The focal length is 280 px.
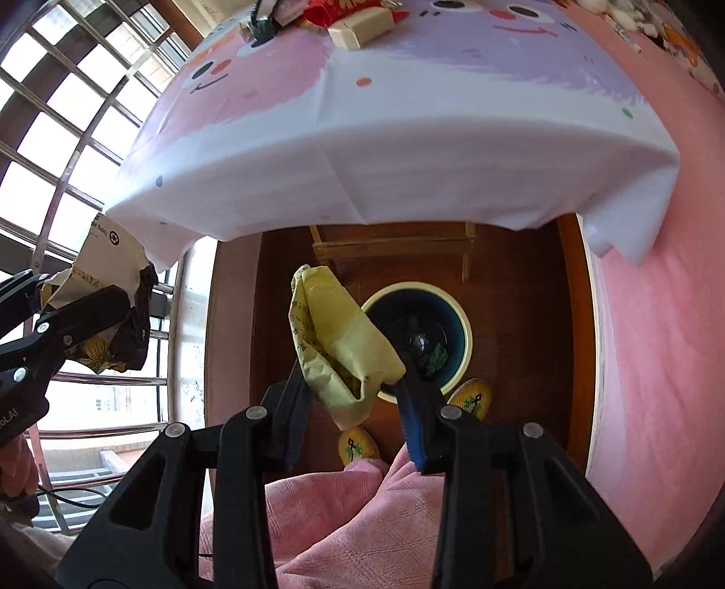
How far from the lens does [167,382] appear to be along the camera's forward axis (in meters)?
0.527

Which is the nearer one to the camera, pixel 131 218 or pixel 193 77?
pixel 131 218

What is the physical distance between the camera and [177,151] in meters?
0.222

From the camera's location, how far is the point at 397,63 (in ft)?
0.568

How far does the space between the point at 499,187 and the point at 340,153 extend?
12.3 cm

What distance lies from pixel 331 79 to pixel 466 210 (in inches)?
6.36

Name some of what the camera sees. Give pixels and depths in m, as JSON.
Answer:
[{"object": "crumpled yellow paper", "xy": [335, 335], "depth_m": 0.109}]

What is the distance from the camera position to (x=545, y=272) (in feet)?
2.329

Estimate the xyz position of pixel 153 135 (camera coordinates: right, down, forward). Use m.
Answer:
(-0.270, -0.198, 0.260)

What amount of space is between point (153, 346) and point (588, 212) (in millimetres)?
840

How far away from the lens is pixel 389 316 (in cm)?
67.8

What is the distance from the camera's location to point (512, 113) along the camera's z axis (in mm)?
139

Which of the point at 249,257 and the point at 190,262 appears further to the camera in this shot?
the point at 249,257

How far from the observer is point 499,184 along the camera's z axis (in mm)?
183

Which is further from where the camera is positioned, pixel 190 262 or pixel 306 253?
pixel 306 253

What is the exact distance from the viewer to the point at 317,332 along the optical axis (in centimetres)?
11.2

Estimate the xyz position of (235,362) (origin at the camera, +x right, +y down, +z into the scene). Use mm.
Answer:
(-333, 219, 703)

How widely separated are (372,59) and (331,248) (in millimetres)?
521
